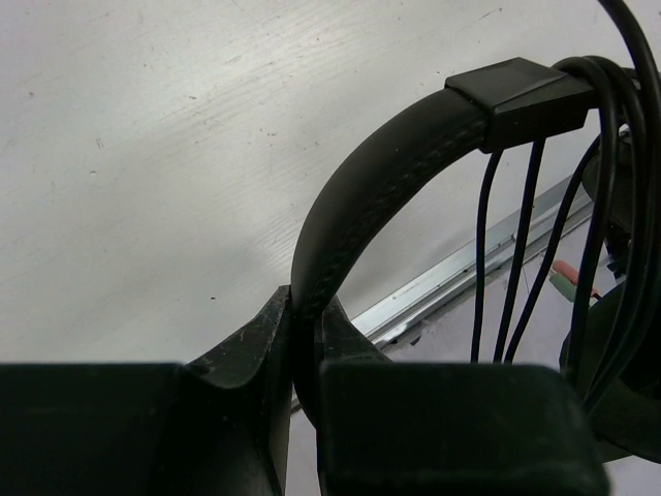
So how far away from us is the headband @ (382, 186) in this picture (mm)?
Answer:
approximately 93 mm
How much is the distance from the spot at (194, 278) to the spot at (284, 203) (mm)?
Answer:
approximately 84 mm
